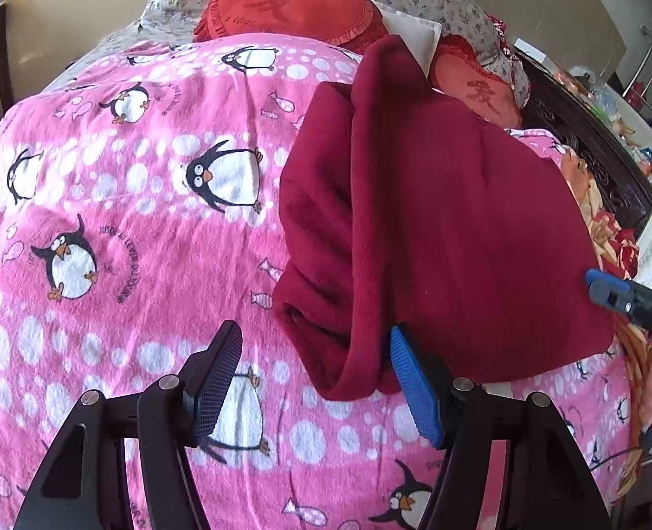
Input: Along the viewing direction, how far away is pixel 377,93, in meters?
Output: ~0.15 m
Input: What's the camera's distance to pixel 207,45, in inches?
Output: ~9 in
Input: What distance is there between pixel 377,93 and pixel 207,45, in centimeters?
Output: ~21 cm
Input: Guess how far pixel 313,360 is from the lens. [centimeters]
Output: ~14 cm
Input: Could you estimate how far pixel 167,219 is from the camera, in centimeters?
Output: ~15 cm
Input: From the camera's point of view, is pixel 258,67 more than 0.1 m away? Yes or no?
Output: Yes
